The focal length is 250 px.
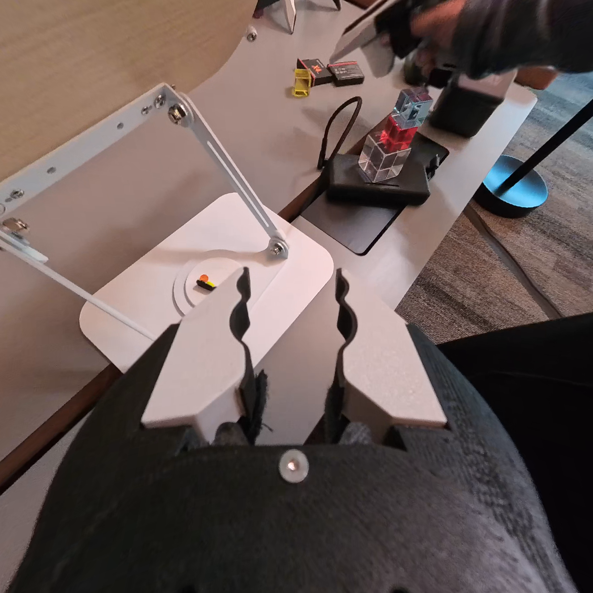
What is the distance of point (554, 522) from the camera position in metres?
0.153

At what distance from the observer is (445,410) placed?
0.064 m

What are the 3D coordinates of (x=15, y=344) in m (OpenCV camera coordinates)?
(-0.253, 0.043, 0.225)

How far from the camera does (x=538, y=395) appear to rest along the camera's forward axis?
19.2 cm

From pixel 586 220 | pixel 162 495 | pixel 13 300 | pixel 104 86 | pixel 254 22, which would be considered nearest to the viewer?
pixel 162 495

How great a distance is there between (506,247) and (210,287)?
1513mm

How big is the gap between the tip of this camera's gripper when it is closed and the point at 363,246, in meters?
0.175

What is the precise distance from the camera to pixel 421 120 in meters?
0.258

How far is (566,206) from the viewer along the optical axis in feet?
4.536

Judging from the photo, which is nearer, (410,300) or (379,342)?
(379,342)

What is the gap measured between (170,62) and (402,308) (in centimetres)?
105.5

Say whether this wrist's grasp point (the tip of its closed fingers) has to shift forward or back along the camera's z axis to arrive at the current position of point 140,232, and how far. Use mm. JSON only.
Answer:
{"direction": "forward", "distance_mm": 128}

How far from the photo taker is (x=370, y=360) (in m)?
0.079

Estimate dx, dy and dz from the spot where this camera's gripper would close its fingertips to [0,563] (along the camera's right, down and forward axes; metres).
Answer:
(-0.204, 0.199, 0.019)

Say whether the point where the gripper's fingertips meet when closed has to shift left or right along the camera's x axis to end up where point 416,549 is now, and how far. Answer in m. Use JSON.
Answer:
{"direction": "right", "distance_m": 0.019}

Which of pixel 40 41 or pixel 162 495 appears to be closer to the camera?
pixel 162 495

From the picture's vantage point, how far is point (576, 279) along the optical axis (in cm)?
119.0

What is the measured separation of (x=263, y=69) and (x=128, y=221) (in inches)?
14.00

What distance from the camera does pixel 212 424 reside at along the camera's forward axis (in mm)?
64

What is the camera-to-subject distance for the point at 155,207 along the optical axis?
295 mm

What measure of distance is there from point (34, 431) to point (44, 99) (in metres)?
0.238

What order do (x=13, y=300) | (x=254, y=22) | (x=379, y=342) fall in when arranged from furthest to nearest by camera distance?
1. (x=254, y=22)
2. (x=13, y=300)
3. (x=379, y=342)

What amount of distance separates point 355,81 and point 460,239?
1072mm

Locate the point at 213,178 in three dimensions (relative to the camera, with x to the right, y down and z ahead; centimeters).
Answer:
(-10.7, -15.2, 32.0)

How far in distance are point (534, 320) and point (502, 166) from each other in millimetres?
832

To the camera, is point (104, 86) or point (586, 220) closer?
point (104, 86)

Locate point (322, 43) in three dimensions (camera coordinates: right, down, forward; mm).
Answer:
(49, -479, 470)
